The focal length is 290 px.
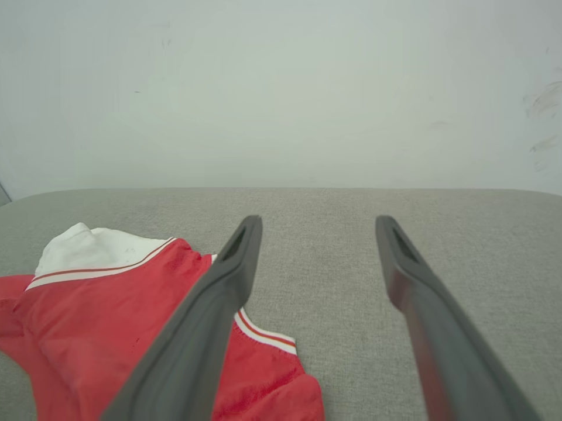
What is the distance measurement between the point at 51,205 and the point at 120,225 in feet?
0.732

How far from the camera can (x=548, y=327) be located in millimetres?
217

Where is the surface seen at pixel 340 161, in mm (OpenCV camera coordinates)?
(134, -111, 632)

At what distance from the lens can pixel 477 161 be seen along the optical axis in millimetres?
555

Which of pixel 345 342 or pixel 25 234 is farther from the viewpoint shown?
pixel 25 234

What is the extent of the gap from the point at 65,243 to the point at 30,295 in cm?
7.2

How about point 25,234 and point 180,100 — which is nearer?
point 25,234

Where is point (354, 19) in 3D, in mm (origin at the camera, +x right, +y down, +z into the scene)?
(130, -342, 490)

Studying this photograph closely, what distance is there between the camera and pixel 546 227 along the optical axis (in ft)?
1.077

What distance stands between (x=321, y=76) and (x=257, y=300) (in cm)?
45.3

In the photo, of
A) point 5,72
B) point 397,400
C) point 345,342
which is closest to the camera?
point 397,400

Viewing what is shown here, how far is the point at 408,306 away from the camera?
75 mm

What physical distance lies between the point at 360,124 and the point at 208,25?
35.4 centimetres

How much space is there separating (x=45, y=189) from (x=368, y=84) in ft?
3.123

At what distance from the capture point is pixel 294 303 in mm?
280

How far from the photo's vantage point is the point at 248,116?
0.631 metres

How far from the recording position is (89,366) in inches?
7.22

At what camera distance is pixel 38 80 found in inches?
28.11

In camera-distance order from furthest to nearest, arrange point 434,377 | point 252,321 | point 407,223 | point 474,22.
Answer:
point 474,22 → point 407,223 → point 252,321 → point 434,377

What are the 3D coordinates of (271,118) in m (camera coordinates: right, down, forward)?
(-0.018, -0.199, 0.621)

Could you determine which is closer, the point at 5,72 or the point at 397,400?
the point at 397,400

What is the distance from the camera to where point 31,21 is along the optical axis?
64.1 cm

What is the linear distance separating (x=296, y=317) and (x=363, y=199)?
9.49 inches
